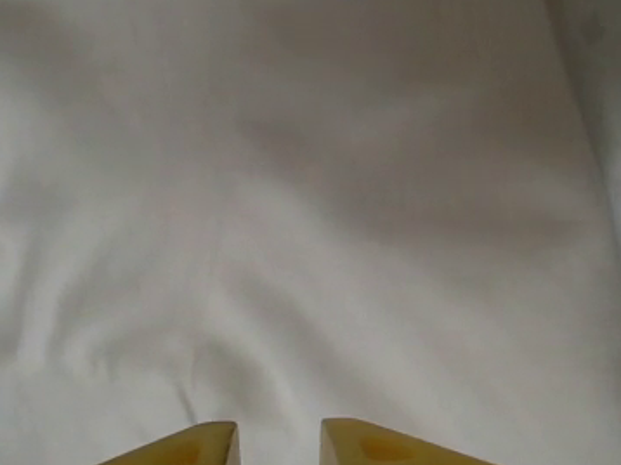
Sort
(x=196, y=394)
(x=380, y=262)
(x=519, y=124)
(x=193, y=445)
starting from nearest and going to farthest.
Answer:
(x=193, y=445) → (x=519, y=124) → (x=380, y=262) → (x=196, y=394)

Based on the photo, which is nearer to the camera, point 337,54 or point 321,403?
point 337,54

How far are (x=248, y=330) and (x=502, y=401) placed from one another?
2.27 inches

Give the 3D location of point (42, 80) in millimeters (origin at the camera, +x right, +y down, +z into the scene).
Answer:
(-66, -37, 160)

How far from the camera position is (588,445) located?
135 millimetres

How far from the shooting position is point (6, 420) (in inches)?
8.57

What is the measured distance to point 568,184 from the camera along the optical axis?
119 millimetres

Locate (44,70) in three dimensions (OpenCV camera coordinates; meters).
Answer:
(-0.065, -0.039, 0.159)

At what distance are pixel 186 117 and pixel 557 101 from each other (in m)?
0.076

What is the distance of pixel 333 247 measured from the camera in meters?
0.143

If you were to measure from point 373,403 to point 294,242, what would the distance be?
4.0cm

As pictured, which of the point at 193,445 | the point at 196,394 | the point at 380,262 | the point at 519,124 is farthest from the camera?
the point at 196,394

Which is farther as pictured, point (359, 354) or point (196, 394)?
point (196, 394)

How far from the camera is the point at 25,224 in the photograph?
178 millimetres

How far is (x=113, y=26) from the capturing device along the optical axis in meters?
0.147

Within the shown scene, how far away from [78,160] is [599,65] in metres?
0.118

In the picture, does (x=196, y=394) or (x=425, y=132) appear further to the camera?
(x=196, y=394)

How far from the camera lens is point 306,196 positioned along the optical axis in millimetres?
141

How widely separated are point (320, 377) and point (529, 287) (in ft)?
0.173

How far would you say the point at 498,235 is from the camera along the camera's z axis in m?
0.127

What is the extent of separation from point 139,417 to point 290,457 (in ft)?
0.152

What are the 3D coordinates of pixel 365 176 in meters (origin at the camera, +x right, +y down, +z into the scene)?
(0.011, -0.011, 0.134)

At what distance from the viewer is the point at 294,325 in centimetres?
15.4
